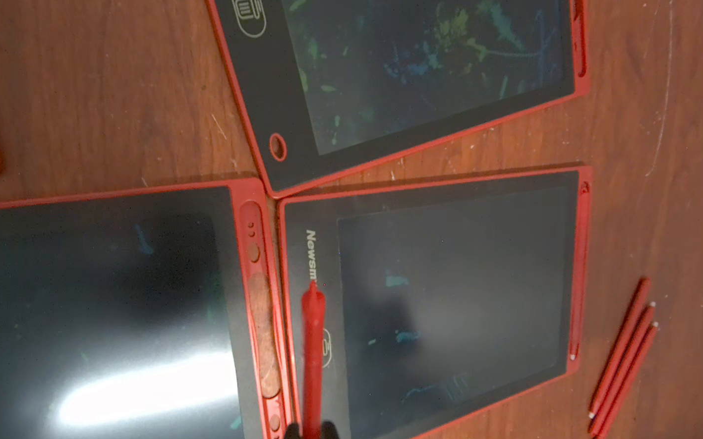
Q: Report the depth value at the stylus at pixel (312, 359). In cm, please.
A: I'd estimate 8.8 centimetres.
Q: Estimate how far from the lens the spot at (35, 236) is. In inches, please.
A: I'd say 4.3 inches.
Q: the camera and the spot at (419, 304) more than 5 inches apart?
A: Yes
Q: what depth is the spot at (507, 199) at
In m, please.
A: 0.216 metres.
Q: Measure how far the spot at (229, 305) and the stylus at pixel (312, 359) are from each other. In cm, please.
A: It's about 7.0 centimetres.
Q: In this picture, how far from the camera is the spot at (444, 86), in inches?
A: Depth: 7.3 inches.
